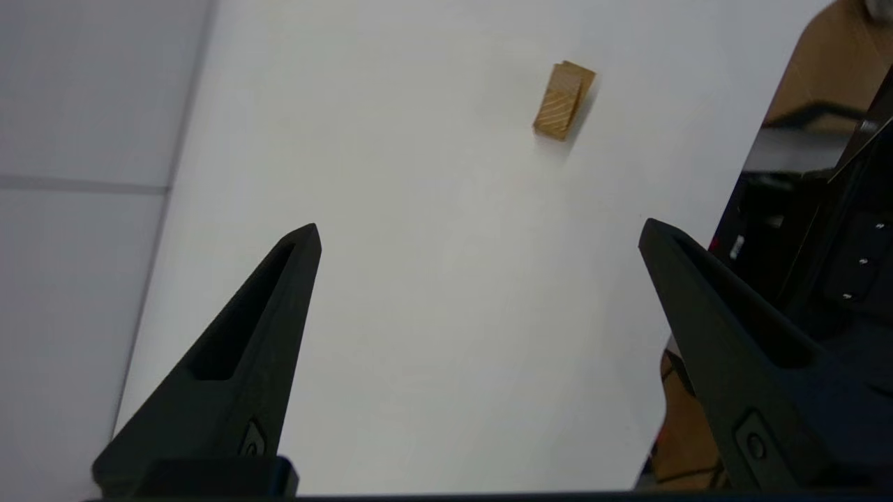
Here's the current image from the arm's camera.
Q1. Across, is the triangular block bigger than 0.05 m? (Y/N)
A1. N

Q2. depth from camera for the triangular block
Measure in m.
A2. about 0.383 m

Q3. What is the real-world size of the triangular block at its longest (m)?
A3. about 0.062 m

